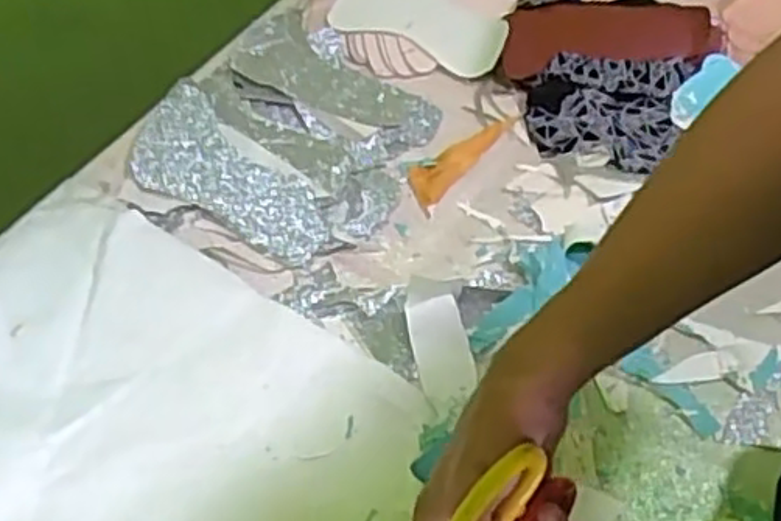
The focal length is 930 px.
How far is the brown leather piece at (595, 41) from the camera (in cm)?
82.8
